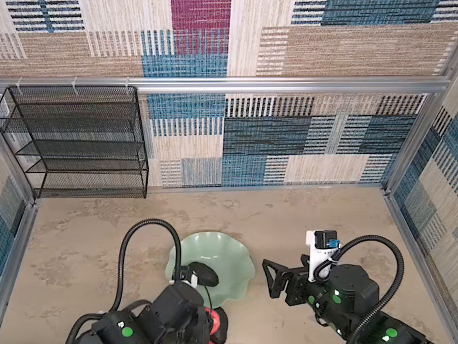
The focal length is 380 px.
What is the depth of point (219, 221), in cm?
115.5
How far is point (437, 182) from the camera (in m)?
1.04
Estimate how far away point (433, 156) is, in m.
1.05
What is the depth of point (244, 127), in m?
1.11
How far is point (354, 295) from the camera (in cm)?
55.5
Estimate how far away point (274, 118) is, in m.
1.08
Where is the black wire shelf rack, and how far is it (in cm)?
(71, 142), 113.0 cm
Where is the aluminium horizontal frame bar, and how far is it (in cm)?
(277, 82), 96.8 cm
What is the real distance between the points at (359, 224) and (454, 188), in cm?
26.0
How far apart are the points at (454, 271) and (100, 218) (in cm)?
99.9
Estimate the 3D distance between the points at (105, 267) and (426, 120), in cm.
99.3
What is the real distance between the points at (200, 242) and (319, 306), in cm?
45.5
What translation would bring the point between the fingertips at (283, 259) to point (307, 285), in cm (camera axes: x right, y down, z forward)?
2.0, 3.9, -9.7
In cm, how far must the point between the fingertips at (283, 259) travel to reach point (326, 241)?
14.1
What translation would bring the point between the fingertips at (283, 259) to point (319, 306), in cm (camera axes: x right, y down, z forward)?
3.4, 6.9, -12.7
